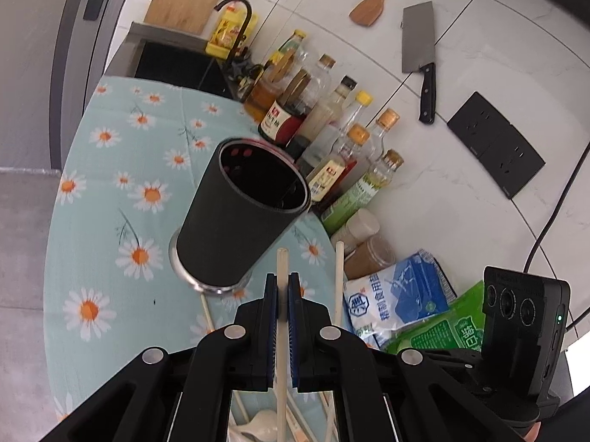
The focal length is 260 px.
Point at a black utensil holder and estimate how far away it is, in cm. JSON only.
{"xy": [240, 212], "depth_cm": 22.5}
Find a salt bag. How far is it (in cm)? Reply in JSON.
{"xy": [402, 297], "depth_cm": 38.8}
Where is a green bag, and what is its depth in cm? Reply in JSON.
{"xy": [441, 331], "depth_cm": 33.4}
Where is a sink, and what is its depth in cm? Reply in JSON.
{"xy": [181, 59], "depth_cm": 86.2}
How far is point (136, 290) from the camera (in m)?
0.264
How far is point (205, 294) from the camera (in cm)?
31.1
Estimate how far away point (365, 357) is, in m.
0.066
